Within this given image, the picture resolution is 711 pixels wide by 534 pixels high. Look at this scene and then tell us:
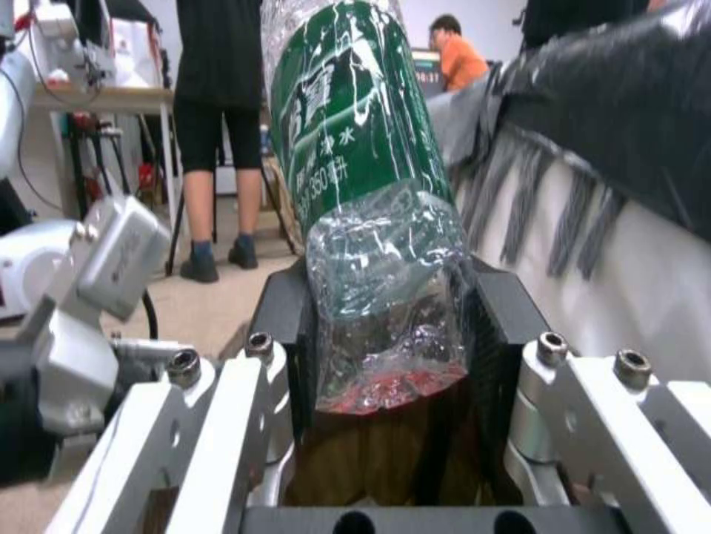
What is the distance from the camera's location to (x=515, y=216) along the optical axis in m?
0.378

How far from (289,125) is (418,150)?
0.162ft

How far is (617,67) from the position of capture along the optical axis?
0.278 m

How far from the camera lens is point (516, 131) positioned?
0.388m

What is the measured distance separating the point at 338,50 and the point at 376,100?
2.1 cm

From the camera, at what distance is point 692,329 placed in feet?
0.757

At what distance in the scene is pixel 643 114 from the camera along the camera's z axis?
261 millimetres

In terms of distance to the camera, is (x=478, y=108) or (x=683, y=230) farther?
(x=478, y=108)

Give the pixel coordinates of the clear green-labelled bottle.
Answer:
(371, 222)

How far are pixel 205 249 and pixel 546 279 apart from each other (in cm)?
144.1

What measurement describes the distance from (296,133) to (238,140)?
1581 mm

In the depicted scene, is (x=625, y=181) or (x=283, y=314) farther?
(x=625, y=181)

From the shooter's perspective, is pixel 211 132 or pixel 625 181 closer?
pixel 625 181

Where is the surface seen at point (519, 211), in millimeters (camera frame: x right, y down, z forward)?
(169, -42, 373)

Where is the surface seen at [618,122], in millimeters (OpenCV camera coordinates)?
(204, -83, 279)

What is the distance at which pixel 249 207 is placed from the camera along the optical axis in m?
1.639

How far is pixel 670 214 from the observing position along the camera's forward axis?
0.794ft

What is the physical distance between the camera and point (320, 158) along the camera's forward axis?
0.122 metres
